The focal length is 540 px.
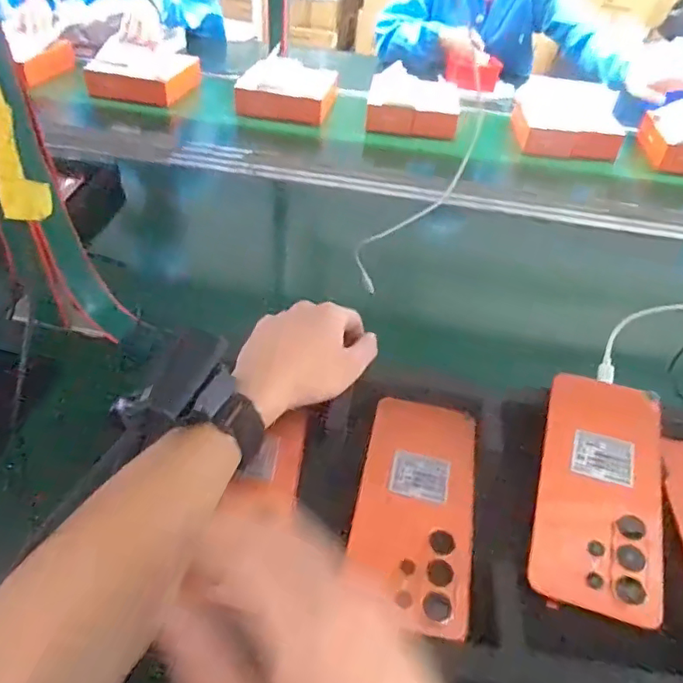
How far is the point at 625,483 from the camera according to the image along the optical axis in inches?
14.51

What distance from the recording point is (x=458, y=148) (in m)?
1.129

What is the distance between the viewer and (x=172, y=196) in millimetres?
1623

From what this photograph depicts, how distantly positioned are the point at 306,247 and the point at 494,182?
0.558 meters

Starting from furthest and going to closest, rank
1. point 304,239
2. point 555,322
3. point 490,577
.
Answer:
point 304,239
point 555,322
point 490,577

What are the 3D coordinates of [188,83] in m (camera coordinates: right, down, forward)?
(-0.346, -0.582, 1.220)

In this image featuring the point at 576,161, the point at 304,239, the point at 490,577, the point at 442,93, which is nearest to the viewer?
the point at 490,577

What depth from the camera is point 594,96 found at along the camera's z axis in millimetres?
1260

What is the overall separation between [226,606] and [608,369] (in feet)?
1.152

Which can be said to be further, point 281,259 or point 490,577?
point 281,259

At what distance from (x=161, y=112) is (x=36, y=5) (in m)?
0.462

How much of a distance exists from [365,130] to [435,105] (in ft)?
0.512

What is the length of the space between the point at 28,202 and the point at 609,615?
1.548 feet

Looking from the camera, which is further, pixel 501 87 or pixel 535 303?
pixel 501 87

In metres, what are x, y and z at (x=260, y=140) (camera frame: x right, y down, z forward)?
(-0.168, -0.416, 1.120)

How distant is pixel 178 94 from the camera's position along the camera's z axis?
1.197 meters

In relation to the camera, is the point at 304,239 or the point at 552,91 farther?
the point at 304,239

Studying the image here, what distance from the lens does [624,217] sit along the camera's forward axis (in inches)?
34.49

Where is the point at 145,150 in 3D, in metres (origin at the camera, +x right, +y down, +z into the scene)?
(-0.469, -0.456, 1.293)

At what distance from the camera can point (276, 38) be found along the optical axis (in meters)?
1.239

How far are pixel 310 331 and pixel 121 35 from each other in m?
1.177

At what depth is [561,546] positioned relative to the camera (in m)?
0.348

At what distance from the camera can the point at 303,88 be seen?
1135 millimetres
